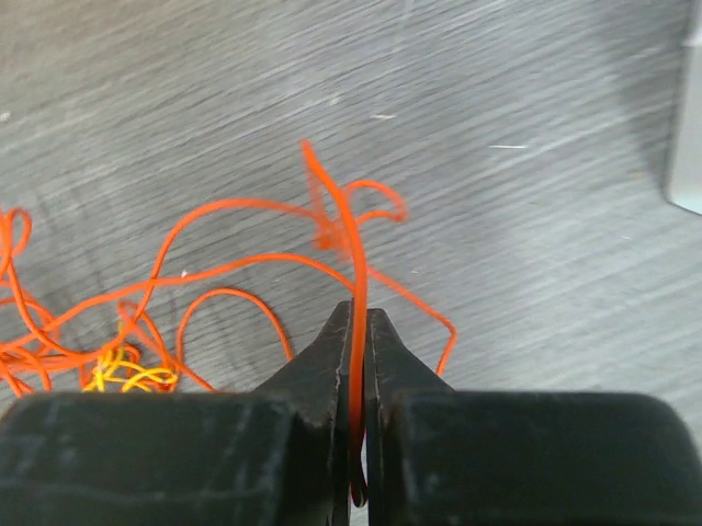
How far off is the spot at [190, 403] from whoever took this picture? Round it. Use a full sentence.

The camera depth at the spot at [190, 403] is 3 cm.

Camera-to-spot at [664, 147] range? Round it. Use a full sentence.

From where the picture was taken, the spot at [664, 147] is about 17 cm away.

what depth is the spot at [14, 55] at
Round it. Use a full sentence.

From where the picture was taken, the spot at [14, 55] is about 18 cm away.

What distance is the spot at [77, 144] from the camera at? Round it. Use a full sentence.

The spot at [77, 144] is at a depth of 18 cm.

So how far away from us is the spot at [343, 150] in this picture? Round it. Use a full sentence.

The camera sees the spot at [343, 150] at a depth of 18 cm.

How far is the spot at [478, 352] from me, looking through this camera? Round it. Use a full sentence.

Looking through the camera, the spot at [478, 352] is about 18 cm away.

